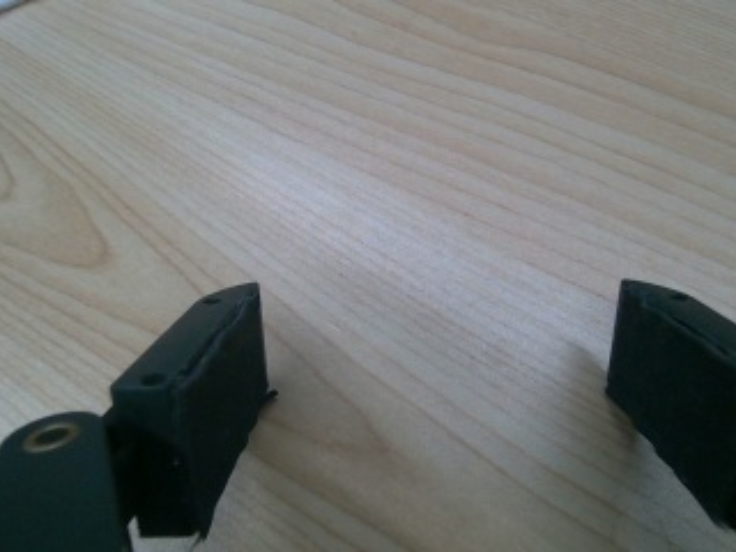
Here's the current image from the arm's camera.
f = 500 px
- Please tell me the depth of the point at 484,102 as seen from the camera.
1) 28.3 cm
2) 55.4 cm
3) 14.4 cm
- 3
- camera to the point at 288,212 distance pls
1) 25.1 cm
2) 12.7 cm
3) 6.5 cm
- 2
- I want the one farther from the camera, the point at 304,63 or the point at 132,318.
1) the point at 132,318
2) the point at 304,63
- 2
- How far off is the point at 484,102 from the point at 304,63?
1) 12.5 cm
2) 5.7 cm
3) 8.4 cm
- 2
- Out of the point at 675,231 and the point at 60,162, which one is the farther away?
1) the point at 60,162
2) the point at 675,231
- 1
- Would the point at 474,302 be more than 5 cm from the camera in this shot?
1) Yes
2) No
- 1
